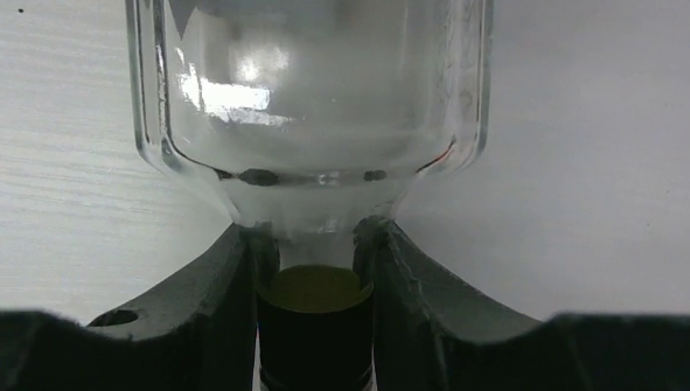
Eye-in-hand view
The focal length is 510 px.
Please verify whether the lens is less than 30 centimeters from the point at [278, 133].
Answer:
yes
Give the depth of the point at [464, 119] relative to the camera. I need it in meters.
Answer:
around 0.162 meters
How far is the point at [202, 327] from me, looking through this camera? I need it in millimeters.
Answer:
around 70 millimeters
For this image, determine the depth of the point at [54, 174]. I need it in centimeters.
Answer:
around 14.1 centimeters
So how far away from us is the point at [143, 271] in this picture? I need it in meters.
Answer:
around 0.151 meters
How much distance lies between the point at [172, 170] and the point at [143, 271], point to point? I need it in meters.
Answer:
around 0.032 meters
